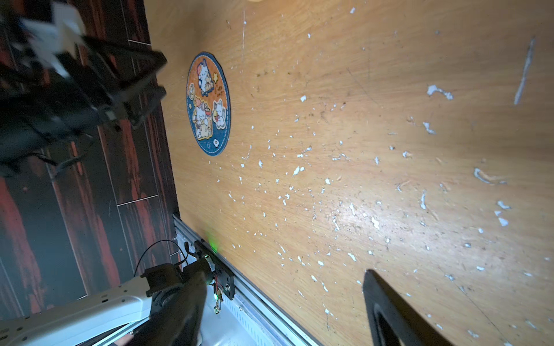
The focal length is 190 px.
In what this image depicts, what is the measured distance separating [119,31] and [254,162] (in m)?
0.60

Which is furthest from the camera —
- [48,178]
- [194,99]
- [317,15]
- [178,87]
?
[48,178]

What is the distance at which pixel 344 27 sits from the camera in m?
0.17

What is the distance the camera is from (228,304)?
1.552 feet

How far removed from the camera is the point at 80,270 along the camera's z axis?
1.879 feet

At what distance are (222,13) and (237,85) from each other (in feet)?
0.33

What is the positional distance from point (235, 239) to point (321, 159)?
0.27 metres

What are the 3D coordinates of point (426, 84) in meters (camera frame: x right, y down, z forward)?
(0.107, -0.059, 0.140)

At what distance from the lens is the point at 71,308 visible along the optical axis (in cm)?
31.6

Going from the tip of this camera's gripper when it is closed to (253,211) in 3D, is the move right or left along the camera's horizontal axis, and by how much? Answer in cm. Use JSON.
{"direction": "left", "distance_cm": 4.3}

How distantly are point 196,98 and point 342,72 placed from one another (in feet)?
1.05

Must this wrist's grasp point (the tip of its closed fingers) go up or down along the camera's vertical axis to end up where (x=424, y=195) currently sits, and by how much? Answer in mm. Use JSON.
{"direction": "up", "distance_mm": 34}

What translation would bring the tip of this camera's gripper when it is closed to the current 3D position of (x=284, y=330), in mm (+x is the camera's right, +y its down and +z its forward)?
(9, 199, 231)

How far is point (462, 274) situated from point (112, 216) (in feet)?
2.64

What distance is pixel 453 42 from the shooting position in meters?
0.13

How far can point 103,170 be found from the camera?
0.57m

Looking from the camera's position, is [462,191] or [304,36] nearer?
[462,191]

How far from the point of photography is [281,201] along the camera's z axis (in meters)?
0.28

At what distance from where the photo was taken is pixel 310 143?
0.724 ft

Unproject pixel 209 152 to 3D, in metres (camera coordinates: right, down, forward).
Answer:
(-0.144, -0.039, 0.404)

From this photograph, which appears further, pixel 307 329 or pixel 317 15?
pixel 307 329

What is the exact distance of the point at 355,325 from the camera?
22.3 centimetres

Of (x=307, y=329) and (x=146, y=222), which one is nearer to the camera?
(x=307, y=329)

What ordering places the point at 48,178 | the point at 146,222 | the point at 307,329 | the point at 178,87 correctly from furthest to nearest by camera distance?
the point at 146,222, the point at 48,178, the point at 178,87, the point at 307,329

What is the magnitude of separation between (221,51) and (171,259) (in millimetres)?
728

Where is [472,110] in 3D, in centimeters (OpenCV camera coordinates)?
(12.6, -3.7, 12.6)

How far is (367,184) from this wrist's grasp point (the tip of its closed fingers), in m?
0.13
